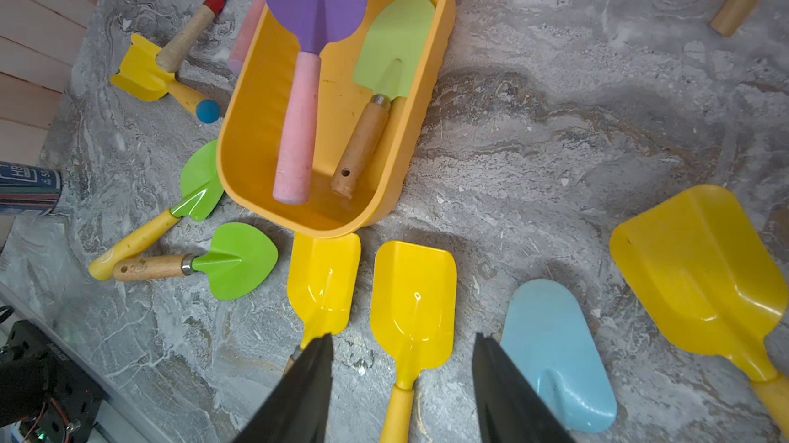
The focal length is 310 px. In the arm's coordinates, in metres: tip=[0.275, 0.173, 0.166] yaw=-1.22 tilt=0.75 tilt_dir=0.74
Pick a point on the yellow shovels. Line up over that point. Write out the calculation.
Yellow shovels: pixel (414, 302)
Where the gripper would land: (473, 293)
Gap right in the image ≈ -0.046 m
Gap up in the image ≈ -0.008 m
Image right, in the arm's axes = (cos(yaw), sin(yaw)) = (cos(-1.22), sin(-1.22)) = (0.344, -0.939)
Image up, in the arm's axes = (-sin(yaw), cos(yaw)) = (0.939, 0.344)
Move = gap right × image right + gap up × image up = -0.046 × (0.344, -0.939) + (-0.008) × (0.939, 0.344) = (-0.023, 0.040) m
New position = tip + move = (0.275, 0.173) + (-0.023, 0.040) = (0.252, 0.213) m
Length of the move = √((-0.023)² + 0.040²) = 0.046 m
Lined up before the move (within 0.02 m)? 0.046 ≥ 0.02, so no
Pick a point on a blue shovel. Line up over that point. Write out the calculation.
Blue shovel: pixel (552, 350)
Where the gripper would land: (473, 293)
Gap right in the image ≈ 0.054 m
Gap up in the image ≈ -0.031 m
Image right, in the arm's axes = (cos(yaw), sin(yaw)) = (cos(-1.22), sin(-1.22)) = (0.344, -0.939)
Image up, in the arm's axes = (-sin(yaw), cos(yaw)) = (0.939, 0.344)
Move = gap right × image right + gap up × image up = 0.054 × (0.344, -0.939) + (-0.031) × (0.939, 0.344) = (-0.011, -0.061) m
New position = tip + move = (0.275, 0.173) + (-0.011, -0.061) = (0.264, 0.112) m
Length of the move = √((-0.011)² + (-0.061)²) = 0.062 m
Lined up before the move (within 0.02 m)? 0.062 ≥ 0.02, so no
